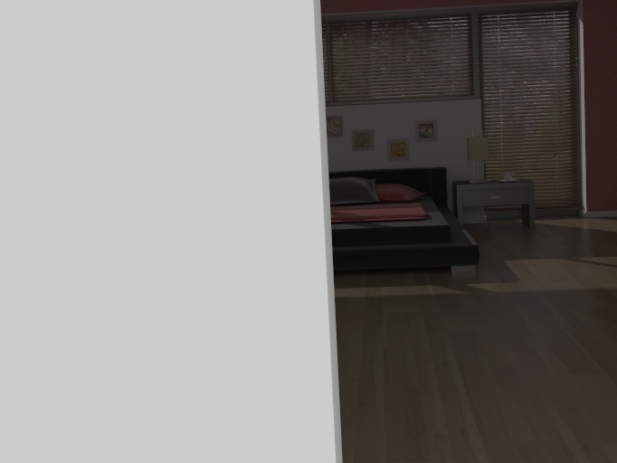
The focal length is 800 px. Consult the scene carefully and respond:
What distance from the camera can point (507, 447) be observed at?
8.47 ft

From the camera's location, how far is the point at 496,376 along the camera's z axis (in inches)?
129

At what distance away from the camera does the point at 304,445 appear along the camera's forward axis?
1606 mm

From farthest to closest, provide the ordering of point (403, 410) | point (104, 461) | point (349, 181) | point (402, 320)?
point (349, 181), point (402, 320), point (403, 410), point (104, 461)

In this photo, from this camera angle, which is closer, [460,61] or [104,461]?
[104,461]

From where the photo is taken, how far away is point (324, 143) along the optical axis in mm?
1631

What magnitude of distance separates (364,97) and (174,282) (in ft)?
21.9

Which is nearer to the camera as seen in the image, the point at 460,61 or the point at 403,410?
the point at 403,410

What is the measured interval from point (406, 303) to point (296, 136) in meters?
3.21

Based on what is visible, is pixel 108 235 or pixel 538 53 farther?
pixel 538 53

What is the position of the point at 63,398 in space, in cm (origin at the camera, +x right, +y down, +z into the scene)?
(-49, 33, 164)

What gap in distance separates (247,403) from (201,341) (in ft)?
0.50

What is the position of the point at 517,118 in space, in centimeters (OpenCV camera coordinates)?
(208, -112, 789)

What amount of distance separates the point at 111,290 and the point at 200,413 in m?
0.30

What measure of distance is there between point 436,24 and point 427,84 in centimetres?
59

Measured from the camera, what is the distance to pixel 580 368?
10.8 feet

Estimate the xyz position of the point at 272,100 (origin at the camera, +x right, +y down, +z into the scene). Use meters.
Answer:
(-0.07, -0.25, 1.52)

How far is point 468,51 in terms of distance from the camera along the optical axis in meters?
7.81

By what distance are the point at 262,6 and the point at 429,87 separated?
6.68 m

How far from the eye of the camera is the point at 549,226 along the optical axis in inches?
288

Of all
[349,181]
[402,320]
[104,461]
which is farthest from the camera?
[349,181]

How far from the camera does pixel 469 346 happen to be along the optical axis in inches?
146

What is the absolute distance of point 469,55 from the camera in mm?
7816
